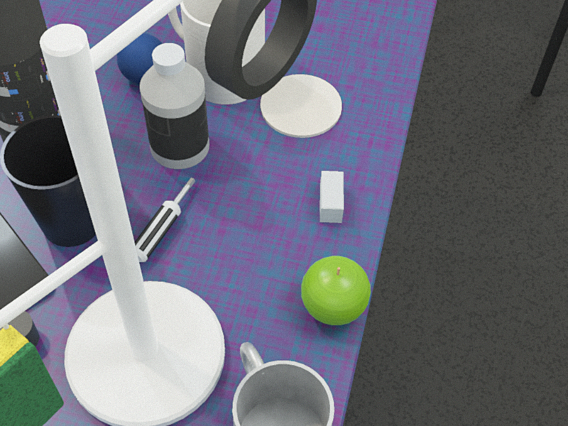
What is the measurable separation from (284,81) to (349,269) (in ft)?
0.957

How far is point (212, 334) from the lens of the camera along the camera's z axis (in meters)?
0.775

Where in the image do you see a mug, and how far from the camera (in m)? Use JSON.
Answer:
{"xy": [280, 394], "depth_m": 0.745}

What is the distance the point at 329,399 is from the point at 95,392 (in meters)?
0.211

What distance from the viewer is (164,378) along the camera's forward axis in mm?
749

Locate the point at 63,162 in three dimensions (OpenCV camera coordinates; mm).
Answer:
(-216, -50, 831)

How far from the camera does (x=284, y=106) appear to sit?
0.947 metres

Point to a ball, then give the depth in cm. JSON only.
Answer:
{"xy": [137, 57], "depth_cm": 92.3}

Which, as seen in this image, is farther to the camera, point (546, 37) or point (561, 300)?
point (546, 37)

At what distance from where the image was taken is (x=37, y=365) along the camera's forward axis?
570 mm

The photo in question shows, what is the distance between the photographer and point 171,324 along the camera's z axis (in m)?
0.779

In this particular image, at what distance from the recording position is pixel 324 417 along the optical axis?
2.347 ft

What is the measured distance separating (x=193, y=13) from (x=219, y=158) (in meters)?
0.164

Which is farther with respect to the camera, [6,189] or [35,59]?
[6,189]

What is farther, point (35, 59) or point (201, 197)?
point (201, 197)

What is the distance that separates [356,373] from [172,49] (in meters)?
1.039

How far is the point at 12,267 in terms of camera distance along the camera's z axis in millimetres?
817

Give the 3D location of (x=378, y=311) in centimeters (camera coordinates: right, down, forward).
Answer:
(19.9, 20.6, 177.9)

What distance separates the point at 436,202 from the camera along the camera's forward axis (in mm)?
1941
